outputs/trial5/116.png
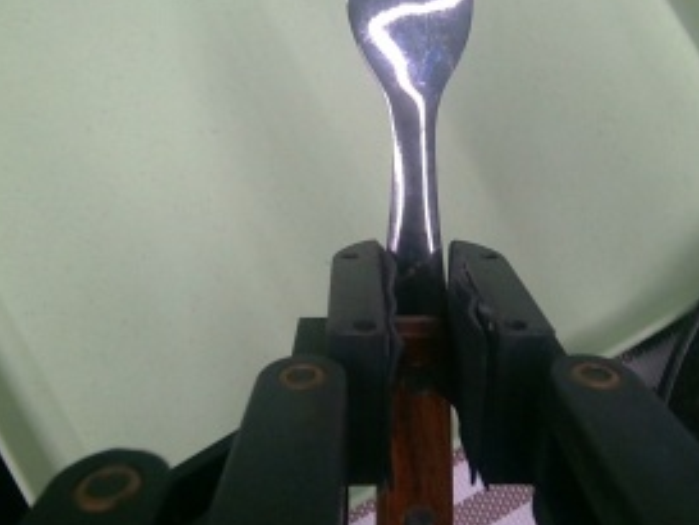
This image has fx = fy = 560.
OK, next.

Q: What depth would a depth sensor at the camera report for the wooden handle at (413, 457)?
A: 9.0 centimetres
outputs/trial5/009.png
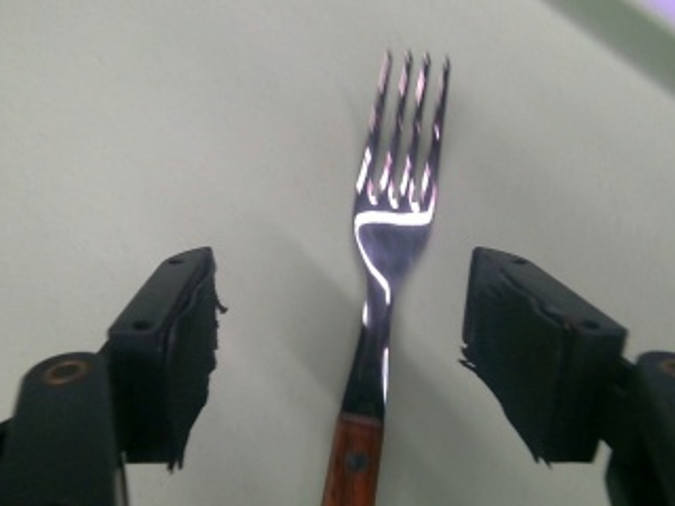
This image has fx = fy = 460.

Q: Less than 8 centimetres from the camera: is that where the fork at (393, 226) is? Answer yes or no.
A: no
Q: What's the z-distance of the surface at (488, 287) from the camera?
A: 9.4 centimetres
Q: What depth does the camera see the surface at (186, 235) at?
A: 14.9 centimetres
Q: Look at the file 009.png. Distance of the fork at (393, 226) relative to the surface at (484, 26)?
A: 7.6 centimetres
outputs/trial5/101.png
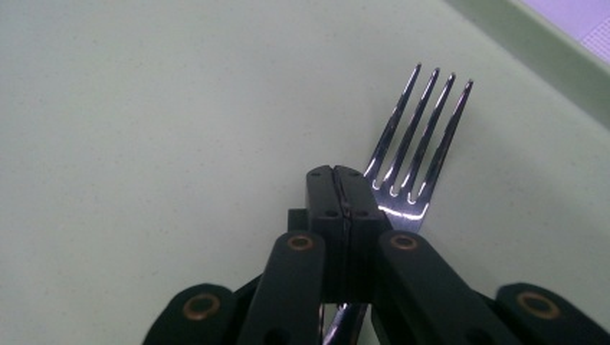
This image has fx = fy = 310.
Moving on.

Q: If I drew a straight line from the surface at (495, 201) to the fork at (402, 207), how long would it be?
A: 3.9 centimetres
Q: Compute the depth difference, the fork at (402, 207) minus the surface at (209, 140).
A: -2.9 centimetres
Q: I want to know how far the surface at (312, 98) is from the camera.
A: 12.4 centimetres
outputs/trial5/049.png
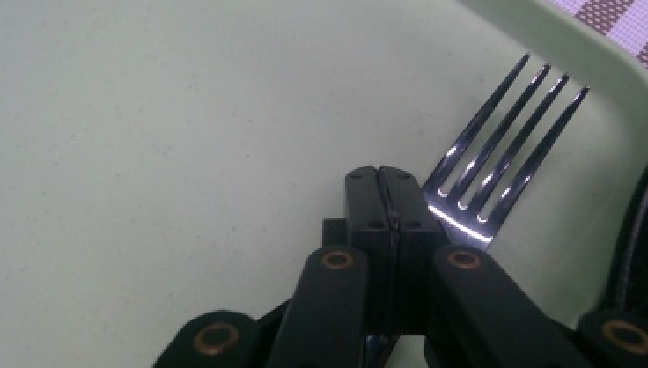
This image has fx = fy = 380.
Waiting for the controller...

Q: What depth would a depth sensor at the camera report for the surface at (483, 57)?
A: 11.8 centimetres
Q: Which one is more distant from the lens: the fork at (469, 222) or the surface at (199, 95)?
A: the surface at (199, 95)
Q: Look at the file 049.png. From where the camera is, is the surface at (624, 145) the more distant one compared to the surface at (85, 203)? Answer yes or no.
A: no
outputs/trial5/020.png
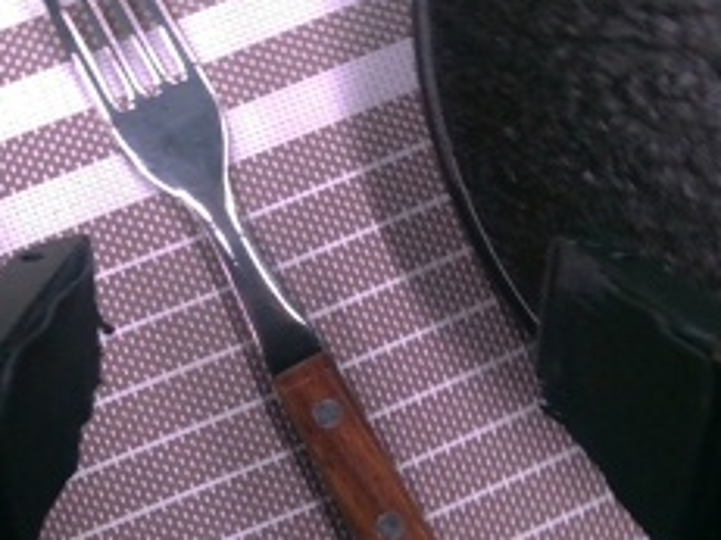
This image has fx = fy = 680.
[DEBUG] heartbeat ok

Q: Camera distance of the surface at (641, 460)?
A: 8.4 centimetres
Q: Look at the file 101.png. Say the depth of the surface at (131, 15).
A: 14.3 centimetres
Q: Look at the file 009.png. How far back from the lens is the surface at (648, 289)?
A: 14.2 centimetres
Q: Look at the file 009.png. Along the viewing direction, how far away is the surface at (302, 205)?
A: 15.0 centimetres
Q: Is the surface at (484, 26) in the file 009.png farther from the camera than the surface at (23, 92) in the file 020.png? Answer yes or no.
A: yes
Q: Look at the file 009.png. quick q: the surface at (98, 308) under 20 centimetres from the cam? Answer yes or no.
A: yes
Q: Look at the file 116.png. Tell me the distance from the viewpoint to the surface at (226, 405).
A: 18.6 centimetres
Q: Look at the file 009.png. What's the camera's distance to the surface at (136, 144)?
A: 15.5 centimetres
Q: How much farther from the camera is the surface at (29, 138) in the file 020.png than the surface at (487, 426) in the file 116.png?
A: 6.0 centimetres
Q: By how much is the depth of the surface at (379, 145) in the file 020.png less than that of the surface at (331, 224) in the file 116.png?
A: 3.5 centimetres
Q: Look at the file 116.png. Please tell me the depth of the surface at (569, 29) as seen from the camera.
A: 18.3 centimetres
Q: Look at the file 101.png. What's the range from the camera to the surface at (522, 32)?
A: 11.1 centimetres
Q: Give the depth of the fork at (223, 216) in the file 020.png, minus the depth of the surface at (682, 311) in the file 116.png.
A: -2.8 centimetres
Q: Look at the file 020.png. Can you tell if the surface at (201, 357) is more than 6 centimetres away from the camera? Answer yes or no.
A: yes
